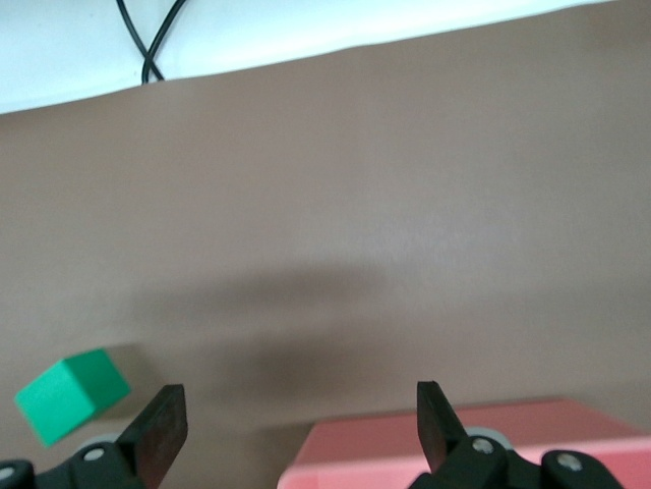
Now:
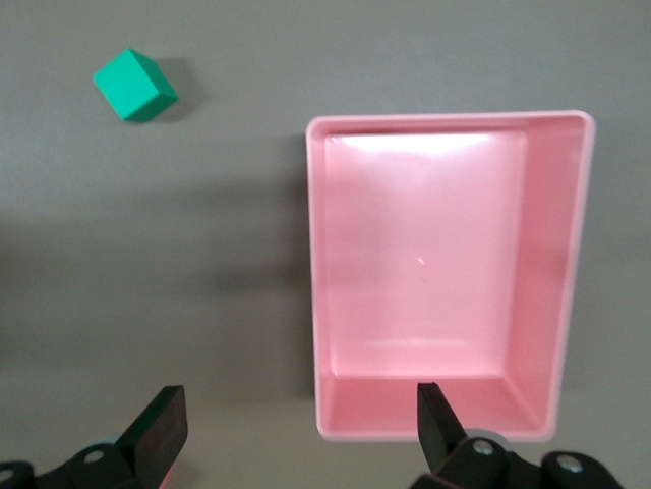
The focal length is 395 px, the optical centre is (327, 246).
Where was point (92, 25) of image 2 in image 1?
[35, 316]
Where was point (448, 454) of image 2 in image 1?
on the gripper
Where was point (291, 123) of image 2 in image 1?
[269, 412]
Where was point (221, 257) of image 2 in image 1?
out of view
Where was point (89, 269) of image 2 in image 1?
out of view
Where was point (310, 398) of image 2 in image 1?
out of view
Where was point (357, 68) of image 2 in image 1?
[345, 341]
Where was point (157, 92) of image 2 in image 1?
[93, 410]
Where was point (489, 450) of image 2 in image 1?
on the gripper
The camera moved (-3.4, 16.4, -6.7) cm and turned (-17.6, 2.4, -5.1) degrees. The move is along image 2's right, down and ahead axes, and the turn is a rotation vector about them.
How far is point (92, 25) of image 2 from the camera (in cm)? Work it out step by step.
Match in image 1: (35, 316)
Lens distortion: small
Without the rotation = (35, 316) rotated by (17.6, -2.4, 5.1) degrees = (8, 166)
Disparity in y = 166 - 25 = 141 px
Pixels from centre = 166 - 246 = -80 px
Depth = (focal length × move down - pixels from centre × move ahead) / disparity = (395 × 16.4 - (-80) × (-6.7)) / 141 = (6478 - 536) / 141 = 5942 / 141 = 42.1 cm
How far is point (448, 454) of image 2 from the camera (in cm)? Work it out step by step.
Match in image 1: it moves with the camera, so can't triangulate
Depth ≈ 11.2 cm
